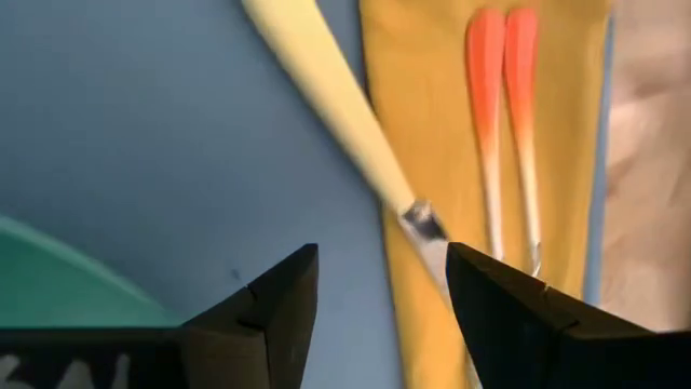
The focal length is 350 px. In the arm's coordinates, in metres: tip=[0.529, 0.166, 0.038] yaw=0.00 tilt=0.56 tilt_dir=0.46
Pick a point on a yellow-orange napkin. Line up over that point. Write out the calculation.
Yellow-orange napkin: pixel (465, 163)
Where the gripper would land: (335, 236)
Error right in the image ≈ 0.062 m
Error up in the image ≈ 0.028 m
Image right, in the arm's axes = (cos(yaw), sin(yaw)) = (cos(0.00), sin(0.00)) = (1.000, 0.000)
Image up, in the arm's axes = (-sin(yaw), cos(yaw)) = (0.000, 1.000)
Move = error right × image right + error up × image up = 0.062 × (1.000, 0.000) + 0.028 × (0.000, 1.000) = (0.062, 0.028) m
Goal = tip + move = (0.529, 0.166) + (0.062, 0.028) = (0.591, 0.194) m
Length of the move = √(0.062² + 0.028²) = 0.068 m
Lined up already (within 0.02 m)? 0.068 ≥ 0.02, so no
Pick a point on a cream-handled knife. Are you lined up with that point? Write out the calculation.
Cream-handled knife: pixel (313, 77)
Where the gripper would land: (335, 236)
Error right in the image ≈ -0.013 m
Error up in the image ≈ 0.057 m
Image right, in the arm's axes = (cos(yaw), sin(yaw)) = (cos(0.00), sin(0.00)) = (1.000, 0.000)
Image up, in the arm's axes = (-sin(yaw), cos(yaw)) = (0.000, 1.000)
Move = error right × image right + error up × image up = -0.013 × (1.000, 0.000) + 0.057 × (0.000, 1.000) = (-0.013, 0.057) m
Goal = tip + move = (0.529, 0.166) + (-0.013, 0.057) = (0.516, 0.223) m
Length of the move = √((-0.013)² + 0.057²) = 0.058 m
Lined up (within 0.02 m)? 0.058 ≥ 0.02, so no
